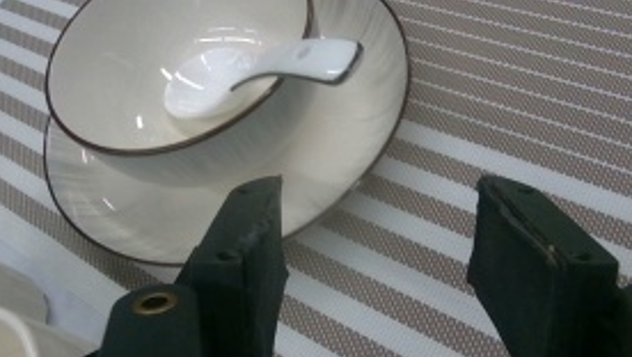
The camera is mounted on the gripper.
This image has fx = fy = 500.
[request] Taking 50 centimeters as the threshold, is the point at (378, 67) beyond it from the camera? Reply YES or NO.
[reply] NO
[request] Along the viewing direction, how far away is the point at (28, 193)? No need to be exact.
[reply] 28 centimeters
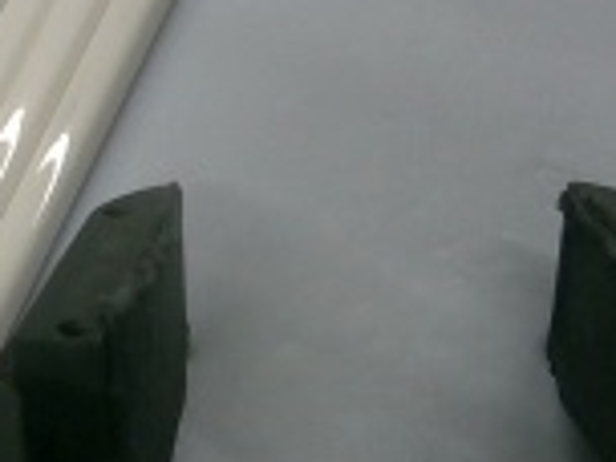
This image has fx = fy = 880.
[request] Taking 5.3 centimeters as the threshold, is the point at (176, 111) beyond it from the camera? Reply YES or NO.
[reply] YES
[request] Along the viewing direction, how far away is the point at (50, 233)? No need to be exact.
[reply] 11 centimeters
